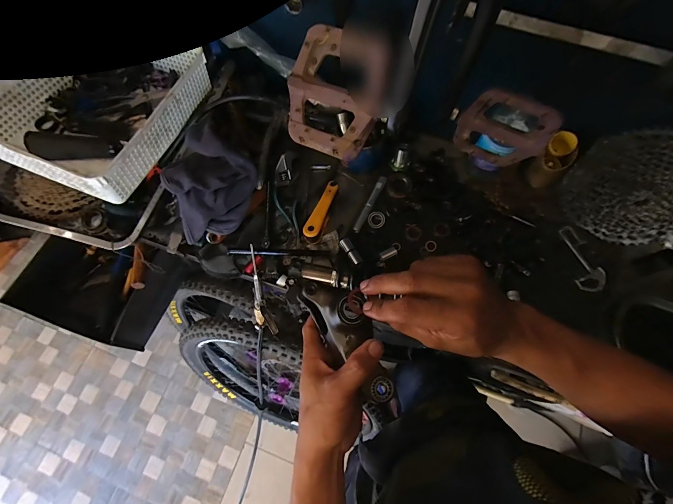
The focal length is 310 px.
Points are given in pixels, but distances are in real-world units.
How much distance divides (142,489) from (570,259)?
1.563 m

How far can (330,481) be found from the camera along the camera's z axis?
0.302m

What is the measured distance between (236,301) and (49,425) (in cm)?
118.6

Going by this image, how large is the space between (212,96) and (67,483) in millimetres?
1541

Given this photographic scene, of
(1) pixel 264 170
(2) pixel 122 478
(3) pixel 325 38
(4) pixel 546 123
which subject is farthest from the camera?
(2) pixel 122 478

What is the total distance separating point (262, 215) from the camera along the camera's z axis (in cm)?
58.7

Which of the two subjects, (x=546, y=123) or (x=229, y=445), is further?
(x=229, y=445)

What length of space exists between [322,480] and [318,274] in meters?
0.294

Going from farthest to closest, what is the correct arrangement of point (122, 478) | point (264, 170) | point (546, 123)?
point (122, 478), point (264, 170), point (546, 123)

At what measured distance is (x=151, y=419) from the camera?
1.266 meters

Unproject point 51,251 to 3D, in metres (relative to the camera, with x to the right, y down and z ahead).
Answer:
(-0.769, -0.002, 0.846)

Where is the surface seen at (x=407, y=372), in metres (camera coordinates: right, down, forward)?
(0.171, 0.292, 0.757)

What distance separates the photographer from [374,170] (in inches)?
25.47

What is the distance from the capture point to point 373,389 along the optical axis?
1.019 feet

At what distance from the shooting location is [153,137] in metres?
0.523

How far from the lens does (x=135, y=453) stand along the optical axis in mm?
1225

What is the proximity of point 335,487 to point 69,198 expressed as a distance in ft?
2.022

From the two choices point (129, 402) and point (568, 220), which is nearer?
point (568, 220)

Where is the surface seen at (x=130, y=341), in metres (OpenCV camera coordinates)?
(-0.476, 0.206, 0.724)

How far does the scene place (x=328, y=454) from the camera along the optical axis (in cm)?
29.9

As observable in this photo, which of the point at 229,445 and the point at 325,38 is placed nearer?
the point at 325,38

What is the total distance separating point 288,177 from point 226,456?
1158 millimetres

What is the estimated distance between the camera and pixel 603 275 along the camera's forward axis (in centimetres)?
56.2
